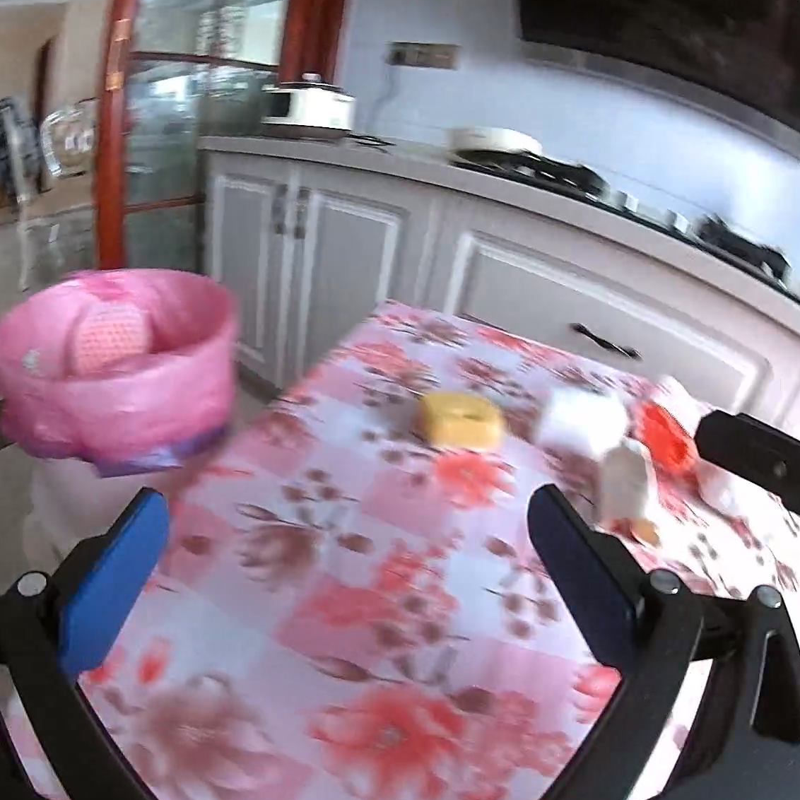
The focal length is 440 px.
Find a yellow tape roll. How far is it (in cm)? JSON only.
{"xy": [461, 419], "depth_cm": 34.3}
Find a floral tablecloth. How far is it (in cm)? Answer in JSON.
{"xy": [351, 612], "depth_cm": 22.2}
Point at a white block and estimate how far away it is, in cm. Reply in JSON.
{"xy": [581, 421], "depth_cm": 34.8}
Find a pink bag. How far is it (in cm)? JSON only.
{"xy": [118, 372], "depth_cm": 26.0}
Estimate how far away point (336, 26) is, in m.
1.255
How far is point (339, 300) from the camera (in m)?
1.007
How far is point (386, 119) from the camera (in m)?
1.334
